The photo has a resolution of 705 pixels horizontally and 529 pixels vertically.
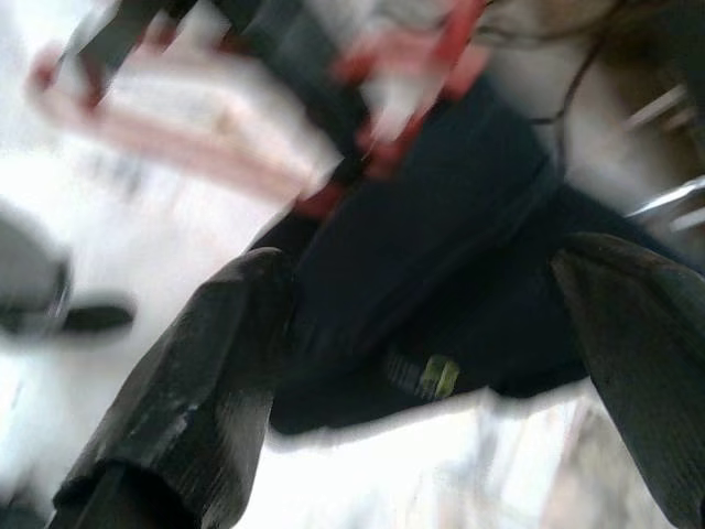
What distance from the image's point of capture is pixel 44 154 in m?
0.682

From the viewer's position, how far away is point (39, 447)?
0.600 m

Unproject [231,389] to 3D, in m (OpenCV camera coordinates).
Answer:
(-0.017, 0.018, 0.061)

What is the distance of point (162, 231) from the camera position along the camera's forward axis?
74.7cm

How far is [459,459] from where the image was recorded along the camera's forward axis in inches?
34.68

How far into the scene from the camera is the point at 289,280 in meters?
0.091

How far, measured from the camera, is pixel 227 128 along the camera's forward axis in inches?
33.45

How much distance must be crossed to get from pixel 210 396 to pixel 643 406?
0.218 feet

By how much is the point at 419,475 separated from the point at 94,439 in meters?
0.896

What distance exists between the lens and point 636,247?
84 millimetres

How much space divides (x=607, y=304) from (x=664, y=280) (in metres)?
0.012

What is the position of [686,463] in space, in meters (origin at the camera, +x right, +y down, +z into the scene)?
(0.047, 0.029, 0.062)

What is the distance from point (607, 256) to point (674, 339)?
2.2 cm

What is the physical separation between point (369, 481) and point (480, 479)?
9.57 inches

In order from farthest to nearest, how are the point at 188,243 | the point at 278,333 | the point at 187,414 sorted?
1. the point at 188,243
2. the point at 278,333
3. the point at 187,414

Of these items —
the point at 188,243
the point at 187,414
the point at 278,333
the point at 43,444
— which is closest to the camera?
the point at 187,414

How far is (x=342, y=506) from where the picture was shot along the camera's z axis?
782 millimetres

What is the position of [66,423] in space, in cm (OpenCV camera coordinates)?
(-40.4, 23.5, 62.0)

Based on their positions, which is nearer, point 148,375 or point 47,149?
point 148,375

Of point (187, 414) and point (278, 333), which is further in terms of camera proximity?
point (278, 333)

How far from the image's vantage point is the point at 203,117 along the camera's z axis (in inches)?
32.99

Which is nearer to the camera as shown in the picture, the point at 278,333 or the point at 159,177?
the point at 278,333

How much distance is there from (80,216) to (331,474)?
60.2 cm
